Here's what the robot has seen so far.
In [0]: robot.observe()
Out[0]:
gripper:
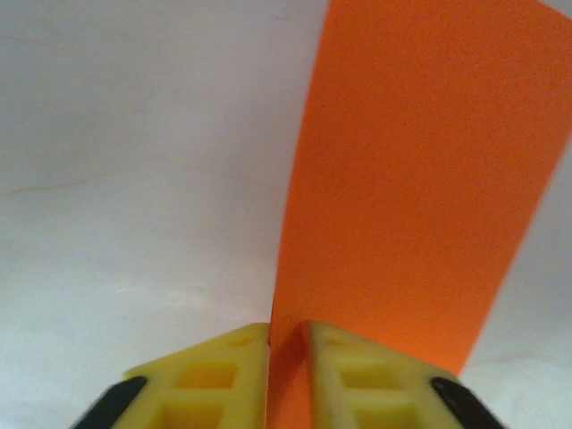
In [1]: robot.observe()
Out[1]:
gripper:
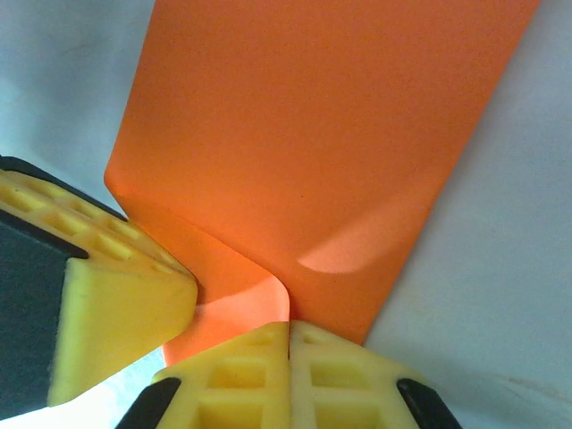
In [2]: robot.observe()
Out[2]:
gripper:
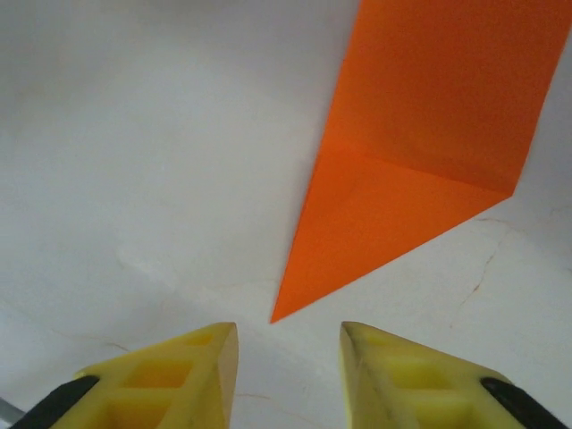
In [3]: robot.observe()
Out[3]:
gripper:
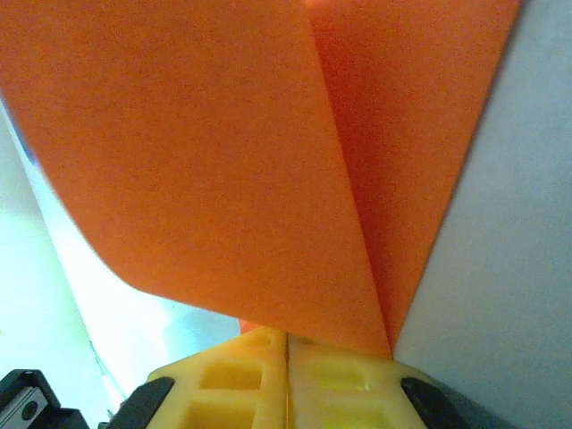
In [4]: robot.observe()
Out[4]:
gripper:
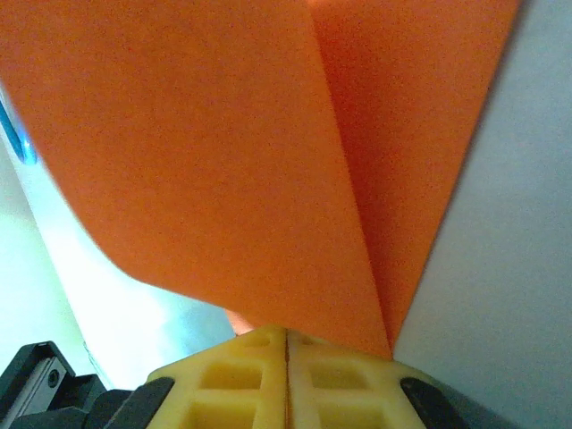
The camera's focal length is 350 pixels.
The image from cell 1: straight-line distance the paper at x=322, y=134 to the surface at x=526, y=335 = 6.1cm
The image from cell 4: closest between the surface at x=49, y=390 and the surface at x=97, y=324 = the surface at x=49, y=390
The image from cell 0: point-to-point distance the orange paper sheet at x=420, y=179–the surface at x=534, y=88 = 4.6cm
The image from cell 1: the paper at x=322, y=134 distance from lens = 8.5cm
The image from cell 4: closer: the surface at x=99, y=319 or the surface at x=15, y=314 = the surface at x=99, y=319
